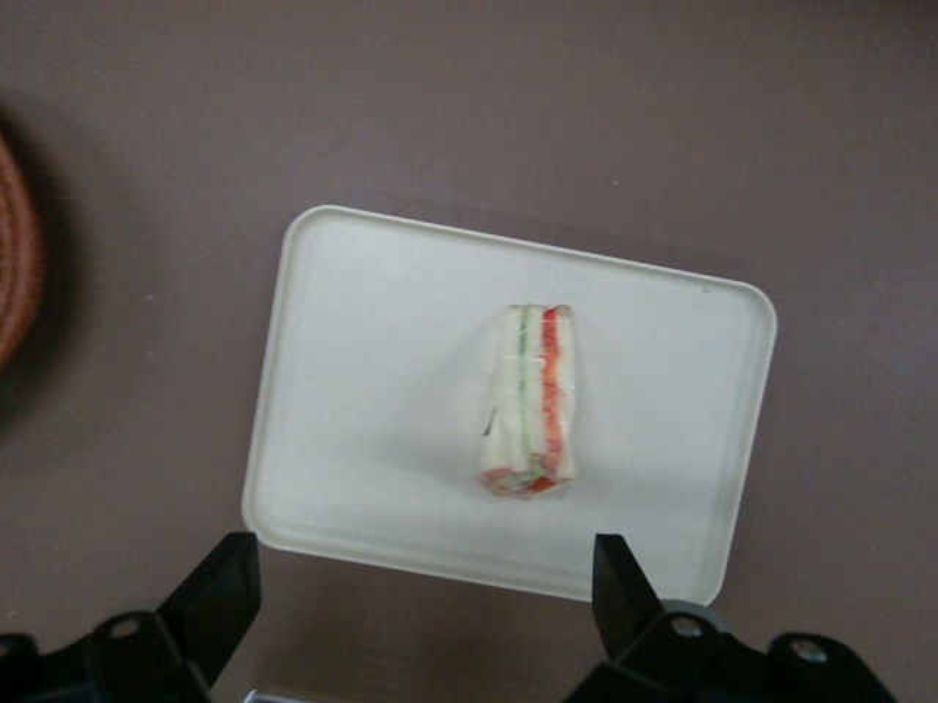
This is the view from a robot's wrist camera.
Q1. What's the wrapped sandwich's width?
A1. 6.3 centimetres

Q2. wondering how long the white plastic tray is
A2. 38.1 centimetres

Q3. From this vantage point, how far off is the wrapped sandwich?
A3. 42.3 centimetres

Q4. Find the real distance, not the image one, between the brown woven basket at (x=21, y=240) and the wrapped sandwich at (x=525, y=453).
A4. 37.3 centimetres

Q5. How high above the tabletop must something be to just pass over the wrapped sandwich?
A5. 2.1 centimetres

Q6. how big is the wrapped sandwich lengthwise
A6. 14.6 centimetres

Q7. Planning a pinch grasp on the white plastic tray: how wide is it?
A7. 26.6 centimetres

